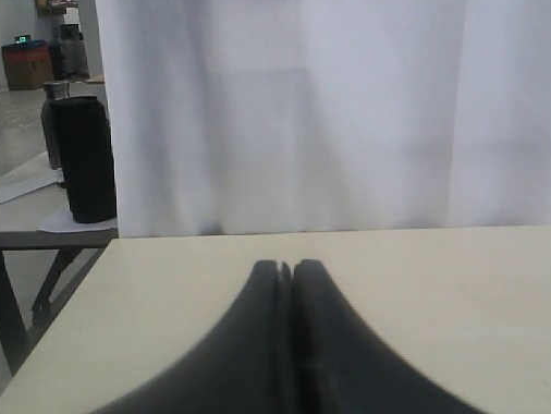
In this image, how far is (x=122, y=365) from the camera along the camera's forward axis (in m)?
0.487

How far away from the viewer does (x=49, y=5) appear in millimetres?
4487

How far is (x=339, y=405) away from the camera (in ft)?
0.206

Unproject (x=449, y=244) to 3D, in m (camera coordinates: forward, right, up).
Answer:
(0.665, 0.216, -0.047)

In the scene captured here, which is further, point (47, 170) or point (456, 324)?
point (47, 170)

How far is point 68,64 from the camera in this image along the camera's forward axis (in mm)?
4595

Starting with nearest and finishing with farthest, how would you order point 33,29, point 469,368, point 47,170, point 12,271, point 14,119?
point 469,368, point 12,271, point 47,170, point 14,119, point 33,29

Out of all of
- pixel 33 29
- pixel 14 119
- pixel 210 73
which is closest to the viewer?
pixel 210 73

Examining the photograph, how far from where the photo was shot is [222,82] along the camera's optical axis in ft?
2.053

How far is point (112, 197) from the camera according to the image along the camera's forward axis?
78.6 cm

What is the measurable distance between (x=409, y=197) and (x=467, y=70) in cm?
17.3

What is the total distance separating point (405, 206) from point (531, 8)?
27.5 centimetres

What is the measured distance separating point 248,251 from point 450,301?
247mm

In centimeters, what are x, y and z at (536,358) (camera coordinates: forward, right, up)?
(46.6, 22.5, -13.1)

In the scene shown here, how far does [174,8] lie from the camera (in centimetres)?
59.2

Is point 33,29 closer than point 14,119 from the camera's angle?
No

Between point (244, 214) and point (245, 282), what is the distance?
0.401 ft

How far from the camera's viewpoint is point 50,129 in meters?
0.937

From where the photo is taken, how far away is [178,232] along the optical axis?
71.0cm

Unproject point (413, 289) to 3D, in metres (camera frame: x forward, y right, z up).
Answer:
(0.576, 0.148, -0.088)

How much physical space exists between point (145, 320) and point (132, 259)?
0.139 meters

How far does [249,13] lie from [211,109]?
120 mm

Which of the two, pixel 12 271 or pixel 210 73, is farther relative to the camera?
pixel 12 271
